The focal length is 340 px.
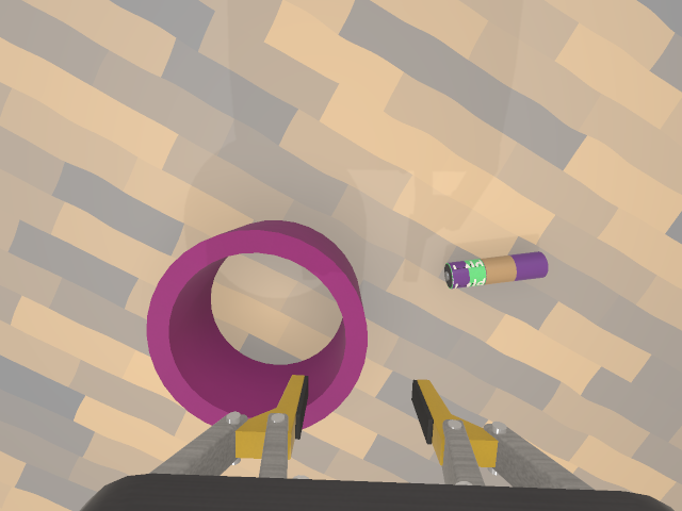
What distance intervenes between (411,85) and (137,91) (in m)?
0.14

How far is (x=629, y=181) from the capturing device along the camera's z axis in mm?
180

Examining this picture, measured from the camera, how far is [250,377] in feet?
0.59

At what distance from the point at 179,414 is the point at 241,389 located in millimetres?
67

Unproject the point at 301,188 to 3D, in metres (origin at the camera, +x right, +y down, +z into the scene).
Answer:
(-0.021, -0.036, 0.180)

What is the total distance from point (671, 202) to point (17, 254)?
1.178 ft

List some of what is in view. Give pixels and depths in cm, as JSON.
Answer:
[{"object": "battery", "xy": [496, 269], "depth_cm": 17.4}]

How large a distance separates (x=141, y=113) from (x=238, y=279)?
0.324ft

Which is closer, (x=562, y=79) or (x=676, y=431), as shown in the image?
(x=562, y=79)

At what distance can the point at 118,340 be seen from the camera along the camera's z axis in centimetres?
19.6

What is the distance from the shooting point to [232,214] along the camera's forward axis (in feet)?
0.60

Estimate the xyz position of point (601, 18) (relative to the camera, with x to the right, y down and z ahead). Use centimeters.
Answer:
(12.8, -11.7, 16.6)

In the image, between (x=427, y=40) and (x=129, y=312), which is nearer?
(x=427, y=40)

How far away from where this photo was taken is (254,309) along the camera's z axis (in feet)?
0.63

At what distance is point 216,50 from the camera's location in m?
0.17

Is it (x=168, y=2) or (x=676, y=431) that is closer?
(x=168, y=2)

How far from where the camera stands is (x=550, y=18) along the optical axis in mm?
165

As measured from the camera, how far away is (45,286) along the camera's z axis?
0.19m
